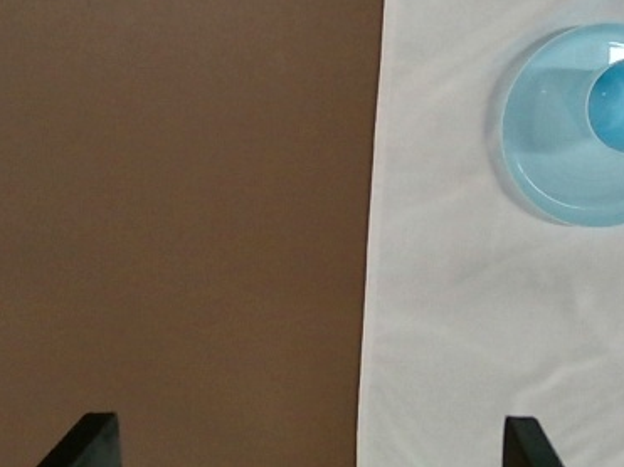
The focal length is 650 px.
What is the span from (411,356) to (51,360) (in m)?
0.371

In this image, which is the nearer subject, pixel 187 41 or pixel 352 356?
pixel 187 41

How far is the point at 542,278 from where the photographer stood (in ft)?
2.045

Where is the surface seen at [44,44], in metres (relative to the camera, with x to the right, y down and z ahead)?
(-0.248, -0.176, 0.611)

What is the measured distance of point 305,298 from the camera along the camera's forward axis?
0.651 metres

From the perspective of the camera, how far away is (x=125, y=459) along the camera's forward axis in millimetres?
716

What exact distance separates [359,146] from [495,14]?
17.1 centimetres

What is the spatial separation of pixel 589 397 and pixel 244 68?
0.471m

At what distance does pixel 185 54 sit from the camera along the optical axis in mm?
601

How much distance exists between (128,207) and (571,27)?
0.446 meters

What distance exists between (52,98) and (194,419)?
352 mm

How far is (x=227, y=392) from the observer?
0.685m

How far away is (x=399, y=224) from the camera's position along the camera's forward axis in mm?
623

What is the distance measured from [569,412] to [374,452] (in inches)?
8.07

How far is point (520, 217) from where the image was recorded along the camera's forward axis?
610mm

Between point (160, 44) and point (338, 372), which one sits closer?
point (160, 44)

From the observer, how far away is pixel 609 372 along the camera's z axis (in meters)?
0.641

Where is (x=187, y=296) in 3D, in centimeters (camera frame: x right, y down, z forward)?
(-12.3, 6.2, 66.2)

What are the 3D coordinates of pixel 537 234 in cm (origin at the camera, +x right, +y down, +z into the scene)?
(21.6, 0.1, 61.3)

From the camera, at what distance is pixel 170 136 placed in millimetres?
622

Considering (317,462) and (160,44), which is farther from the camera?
(317,462)
